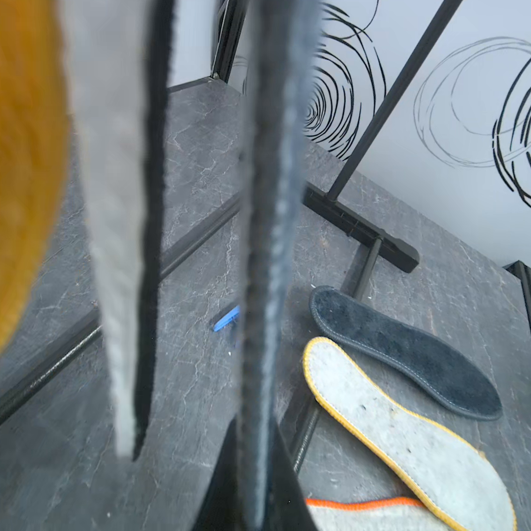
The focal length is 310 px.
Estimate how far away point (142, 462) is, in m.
0.223
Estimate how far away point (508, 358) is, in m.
0.431
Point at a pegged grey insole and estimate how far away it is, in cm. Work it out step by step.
Pixel: (352, 324)
Edges: (311, 294), (501, 408)
Apparent size = sqrt((501 - 311)^2 + (408 - 294)^2) = 222 px
Actual size: about 25.8 cm
Distance = focal length * actual size / apparent size = 310 * 25.8 / 222 = 36.0 cm
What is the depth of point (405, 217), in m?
0.577
